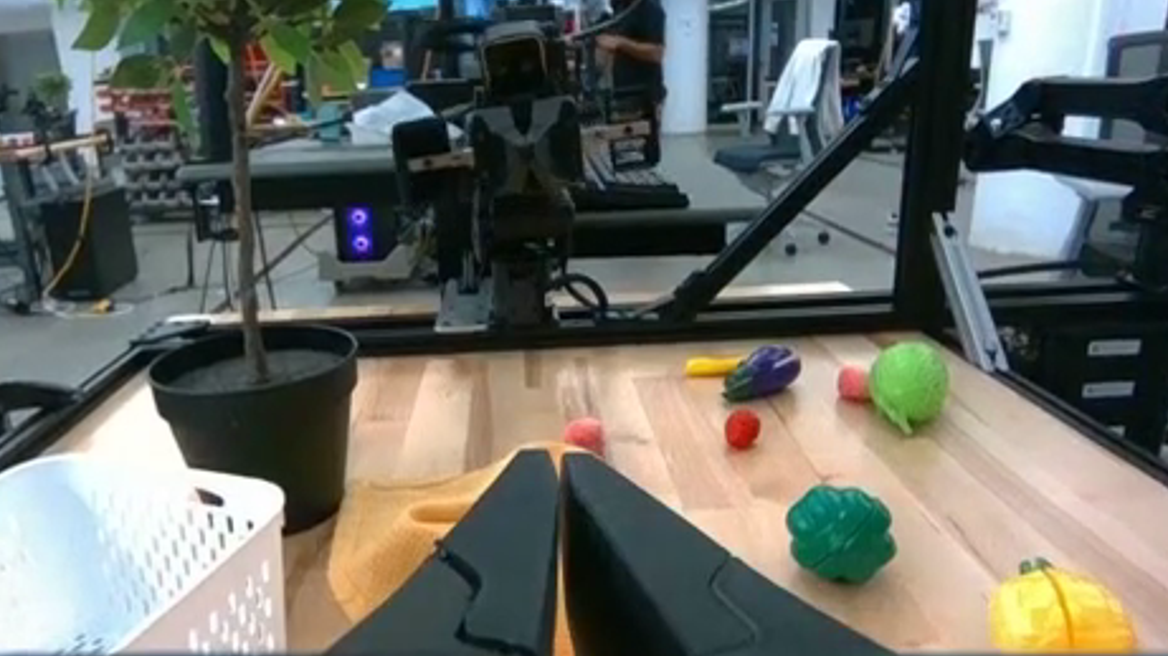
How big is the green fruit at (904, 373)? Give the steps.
Actual size ≈ 5.8 cm
Edge pixels: (889, 347), (930, 420)
Size in the image = √((930 - 889)² + (420 - 347)²) = 84 px
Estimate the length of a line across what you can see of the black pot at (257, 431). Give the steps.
Actual size ≈ 10.1 cm
Edge pixels: (173, 429), (348, 429)
Size in the image = 348 - 173 = 175 px
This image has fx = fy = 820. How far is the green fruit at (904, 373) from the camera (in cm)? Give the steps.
Depth = focal length × actual size / size in the image = 820 × 5.8 / 84 = 56.6 cm
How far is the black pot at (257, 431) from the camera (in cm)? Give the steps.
Depth = focal length × actual size / size in the image = 820 × 10.1 / 175 = 47.3 cm
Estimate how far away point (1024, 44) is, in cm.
344.2
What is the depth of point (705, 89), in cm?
464.6
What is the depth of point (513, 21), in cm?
60.8
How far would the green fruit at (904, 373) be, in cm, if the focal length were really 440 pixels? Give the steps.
Depth = focal length × actual size / size in the image = 440 × 5.8 / 84 = 30.4 cm
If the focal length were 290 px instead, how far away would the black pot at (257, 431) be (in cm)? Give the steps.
Depth = focal length × actual size / size in the image = 290 × 10.1 / 175 = 16.7 cm
